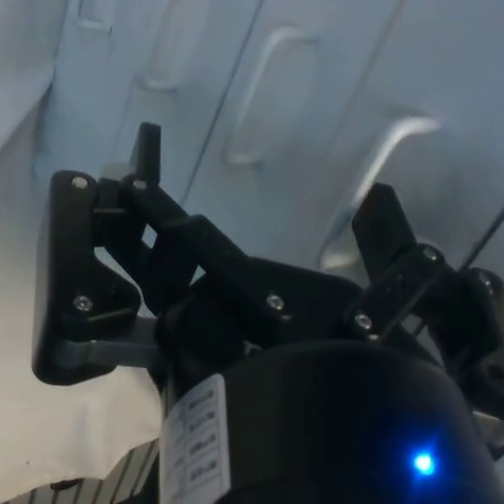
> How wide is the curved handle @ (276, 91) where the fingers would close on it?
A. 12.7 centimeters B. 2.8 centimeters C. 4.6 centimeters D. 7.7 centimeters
B
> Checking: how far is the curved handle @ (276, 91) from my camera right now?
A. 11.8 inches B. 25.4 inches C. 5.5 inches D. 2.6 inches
A
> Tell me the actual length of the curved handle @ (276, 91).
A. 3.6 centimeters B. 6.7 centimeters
B
